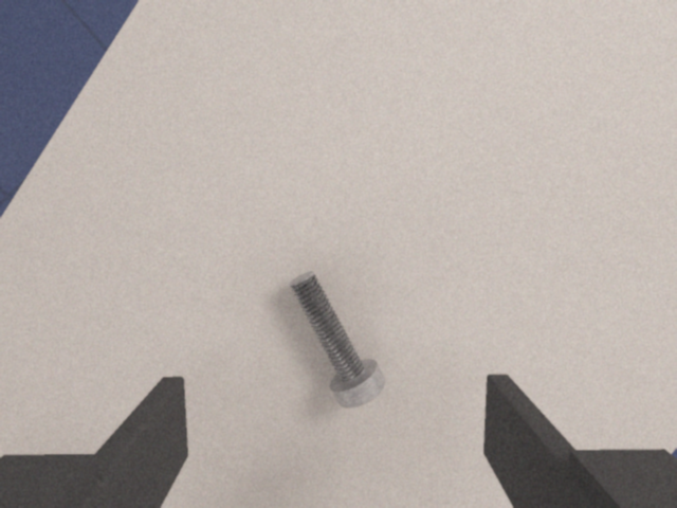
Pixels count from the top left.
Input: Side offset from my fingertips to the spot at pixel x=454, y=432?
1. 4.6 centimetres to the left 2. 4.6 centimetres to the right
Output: 2
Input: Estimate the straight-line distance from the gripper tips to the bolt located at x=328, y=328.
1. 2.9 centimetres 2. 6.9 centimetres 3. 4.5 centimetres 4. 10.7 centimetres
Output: 3
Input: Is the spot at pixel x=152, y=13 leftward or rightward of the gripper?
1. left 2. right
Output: 1
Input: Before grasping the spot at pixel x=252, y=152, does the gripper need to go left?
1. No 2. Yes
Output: 2
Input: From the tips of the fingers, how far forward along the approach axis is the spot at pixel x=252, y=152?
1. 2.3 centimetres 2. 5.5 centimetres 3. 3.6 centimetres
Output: 2
